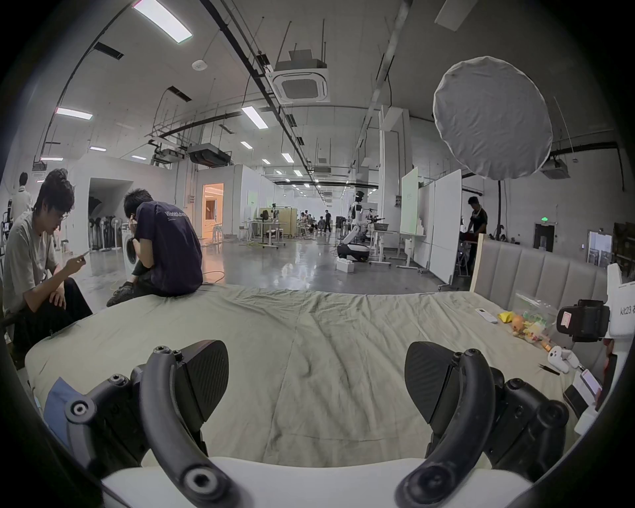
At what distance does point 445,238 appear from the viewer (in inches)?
102.05

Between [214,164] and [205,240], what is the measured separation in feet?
9.629

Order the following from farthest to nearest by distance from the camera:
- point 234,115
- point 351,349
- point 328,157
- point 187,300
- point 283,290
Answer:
1. point 328,157
2. point 234,115
3. point 283,290
4. point 187,300
5. point 351,349

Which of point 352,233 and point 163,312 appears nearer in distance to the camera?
point 163,312

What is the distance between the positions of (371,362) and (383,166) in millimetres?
6199

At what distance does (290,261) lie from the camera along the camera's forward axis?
3.951 metres

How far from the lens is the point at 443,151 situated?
5281 mm

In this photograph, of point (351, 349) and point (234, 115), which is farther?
point (234, 115)

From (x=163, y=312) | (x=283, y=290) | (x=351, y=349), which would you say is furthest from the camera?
(x=283, y=290)

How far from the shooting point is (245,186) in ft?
21.254

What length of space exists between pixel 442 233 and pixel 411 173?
1.721m

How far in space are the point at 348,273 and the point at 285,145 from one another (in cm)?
592.3

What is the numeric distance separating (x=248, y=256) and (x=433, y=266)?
3.916 m

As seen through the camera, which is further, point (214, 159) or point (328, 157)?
point (328, 157)

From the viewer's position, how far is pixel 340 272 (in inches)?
126.89

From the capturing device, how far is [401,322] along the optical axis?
0.681 m

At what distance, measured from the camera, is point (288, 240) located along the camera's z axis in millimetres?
6599

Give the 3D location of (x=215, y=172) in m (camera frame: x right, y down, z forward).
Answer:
(-4.019, -3.234, 6.240)

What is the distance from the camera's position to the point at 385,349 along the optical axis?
51.5 centimetres

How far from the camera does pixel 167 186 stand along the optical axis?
5.353 meters

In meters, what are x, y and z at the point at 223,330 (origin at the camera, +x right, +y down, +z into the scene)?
(-0.329, 0.264, 0.567)

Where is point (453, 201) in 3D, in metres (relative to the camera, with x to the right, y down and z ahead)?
(2.049, -0.807, 2.303)

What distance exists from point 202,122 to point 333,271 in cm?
539.4
